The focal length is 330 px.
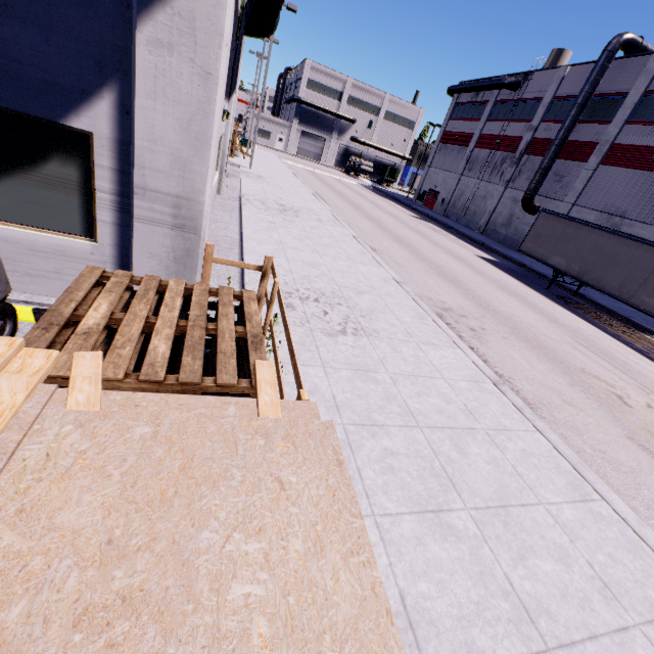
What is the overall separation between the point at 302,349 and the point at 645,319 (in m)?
23.3

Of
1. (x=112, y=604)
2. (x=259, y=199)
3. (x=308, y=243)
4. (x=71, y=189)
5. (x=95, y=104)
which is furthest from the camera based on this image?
(x=259, y=199)

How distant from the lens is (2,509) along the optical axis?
1202mm

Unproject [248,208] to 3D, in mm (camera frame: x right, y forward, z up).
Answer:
(-3263, 13648, 4926)

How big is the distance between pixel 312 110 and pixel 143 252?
226 ft

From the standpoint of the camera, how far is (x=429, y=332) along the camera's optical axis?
8078mm

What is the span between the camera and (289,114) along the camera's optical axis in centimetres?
6750

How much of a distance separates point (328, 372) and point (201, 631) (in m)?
4.36

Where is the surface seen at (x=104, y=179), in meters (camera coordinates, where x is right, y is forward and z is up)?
(-3.03, 4.46, 2.01)

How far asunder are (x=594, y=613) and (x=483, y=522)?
1154 millimetres

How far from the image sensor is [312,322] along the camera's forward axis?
674 cm

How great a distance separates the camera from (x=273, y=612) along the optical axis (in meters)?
1.18

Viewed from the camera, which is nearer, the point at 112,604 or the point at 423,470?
the point at 112,604

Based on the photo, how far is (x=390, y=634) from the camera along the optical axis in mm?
1224

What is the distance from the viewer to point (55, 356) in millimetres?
1920

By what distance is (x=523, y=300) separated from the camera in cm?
1520

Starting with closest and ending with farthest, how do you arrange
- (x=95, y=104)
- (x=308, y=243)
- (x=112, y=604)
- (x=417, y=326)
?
(x=112, y=604), (x=95, y=104), (x=417, y=326), (x=308, y=243)

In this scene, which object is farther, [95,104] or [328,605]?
[95,104]

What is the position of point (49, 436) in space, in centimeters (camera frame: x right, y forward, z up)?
(-125, 148, -50)

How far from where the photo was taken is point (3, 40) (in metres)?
3.59

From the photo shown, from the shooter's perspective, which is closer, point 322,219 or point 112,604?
point 112,604

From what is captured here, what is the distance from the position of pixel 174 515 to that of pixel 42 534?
1.41 ft

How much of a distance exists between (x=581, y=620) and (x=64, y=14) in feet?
27.0
